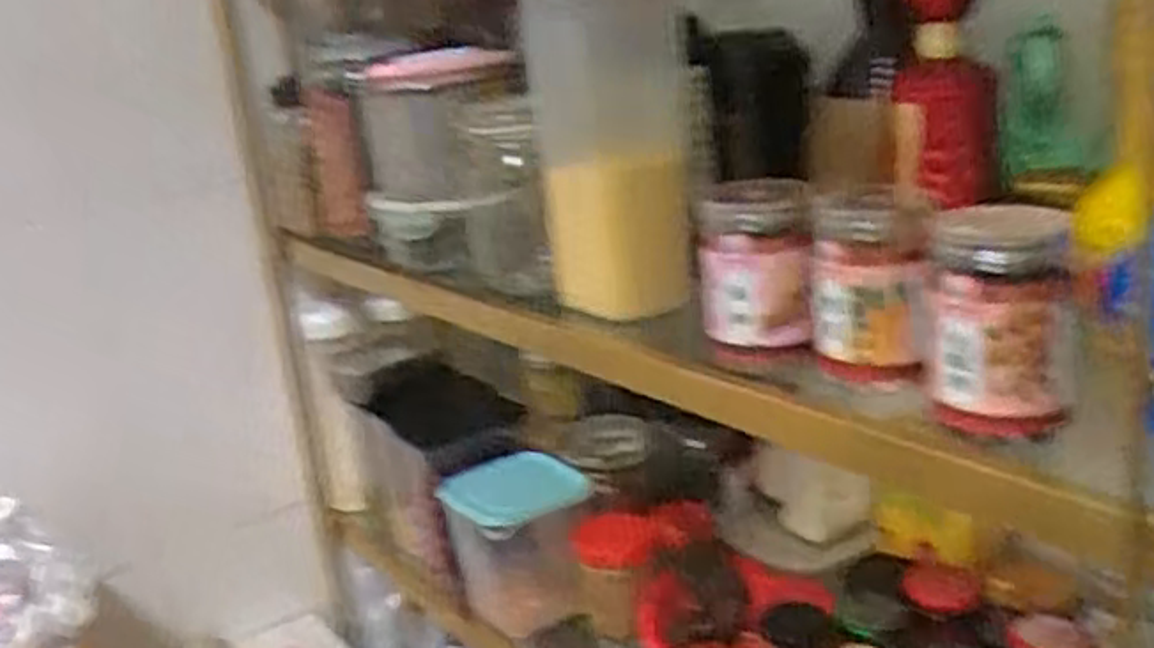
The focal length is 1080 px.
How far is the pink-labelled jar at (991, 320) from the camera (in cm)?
57.1
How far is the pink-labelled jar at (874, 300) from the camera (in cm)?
63.9
